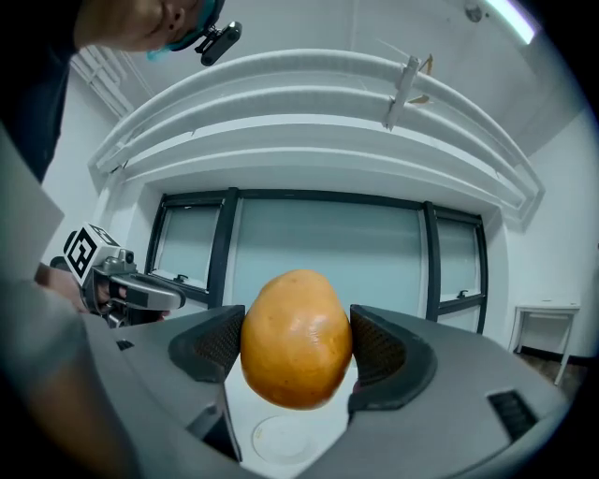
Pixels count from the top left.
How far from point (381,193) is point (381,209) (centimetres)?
About 14 centimetres, straight-line.
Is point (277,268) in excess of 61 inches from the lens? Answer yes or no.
No
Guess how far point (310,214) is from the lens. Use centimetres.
113 centimetres or so.
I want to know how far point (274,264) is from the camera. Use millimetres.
Close to 1065 millimetres.
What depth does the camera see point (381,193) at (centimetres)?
It's 103 centimetres away.
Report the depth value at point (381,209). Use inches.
Around 43 inches.
